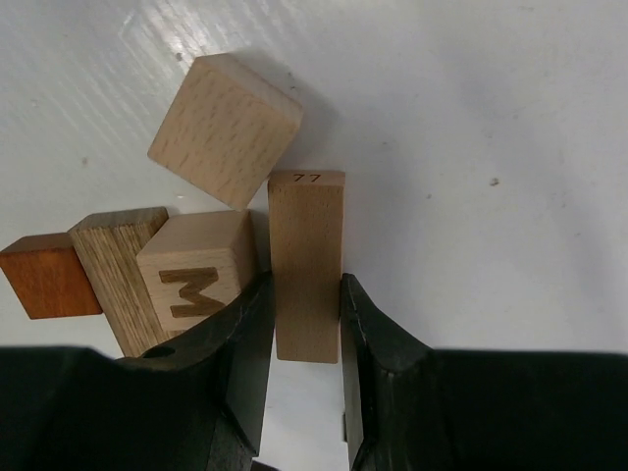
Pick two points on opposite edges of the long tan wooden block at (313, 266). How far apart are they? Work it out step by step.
Real size ≈ 2.4 cm
Endpoints: (272, 266), (341, 266)
Apparent size = 341 - 272 = 69 px
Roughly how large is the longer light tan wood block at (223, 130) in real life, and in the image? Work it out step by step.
Real size ≈ 3.6 cm
Endpoints: (192, 184), (257, 76)
Apparent size = √((257 - 192)² + (184 - 76)²) = 126 px
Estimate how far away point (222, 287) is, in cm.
12.2
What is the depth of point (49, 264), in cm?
13.7
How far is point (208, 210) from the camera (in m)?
0.142
